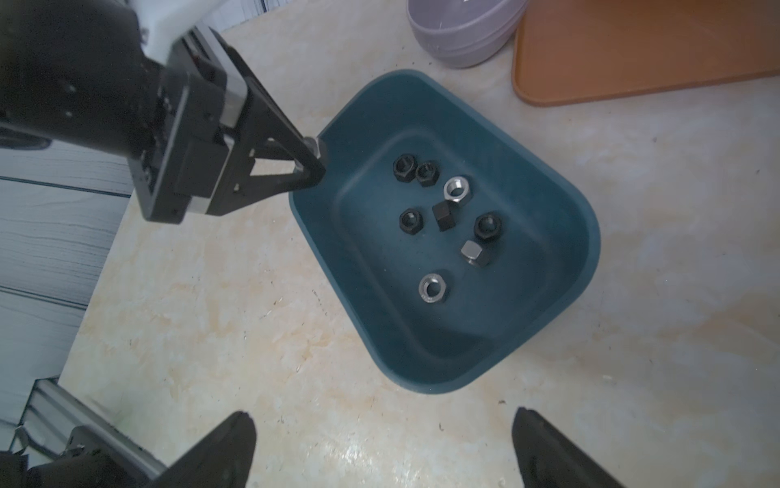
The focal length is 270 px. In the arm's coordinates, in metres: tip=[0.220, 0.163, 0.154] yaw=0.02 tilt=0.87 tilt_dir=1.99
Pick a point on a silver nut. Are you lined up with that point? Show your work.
Silver nut: pixel (456, 187)
Where the gripper would land if lowered straight down: (440, 391)
Error right in the picture ≈ 0.010 m
Error up in the picture ≈ 0.161 m
Picture right, in the arm's axes = (cos(yaw), sin(yaw)) = (cos(0.02), sin(0.02)) = (1.000, 0.020)
Picture up, in the arm's axes = (-sin(yaw), cos(yaw)) = (-0.020, 1.000)
Move = error right * picture right + error up * picture up = 0.010 * (1.000, 0.020) + 0.161 * (-0.020, 1.000) = (0.007, 0.161) m
Goal = tip + move = (0.220, 0.163) + (0.007, 0.161) = (0.227, 0.324) m
Distance to move = sqrt(0.007^2 + 0.161^2) = 0.161 m
Lined up (within 0.02 m)? 0.161 >= 0.02, so no
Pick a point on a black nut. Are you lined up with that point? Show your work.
Black nut: pixel (404, 166)
Where the gripper would land if lowered straight down: (440, 391)
Error right in the picture ≈ -0.040 m
Error up in the picture ≈ 0.195 m
Picture right, in the arm's axes = (cos(yaw), sin(yaw)) = (cos(0.02), sin(0.02)) = (1.000, 0.020)
Picture up, in the arm's axes = (-sin(yaw), cos(yaw)) = (-0.020, 1.000)
Move = error right * picture right + error up * picture up = -0.040 * (1.000, 0.020) + 0.195 * (-0.020, 1.000) = (-0.044, 0.194) m
Goal = tip + move = (0.220, 0.163) + (-0.044, 0.194) = (0.176, 0.357) m
Distance to move = sqrt((-0.044)^2 + 0.194^2) = 0.199 m
Lined up (within 0.02 m)? 0.199 >= 0.02, so no
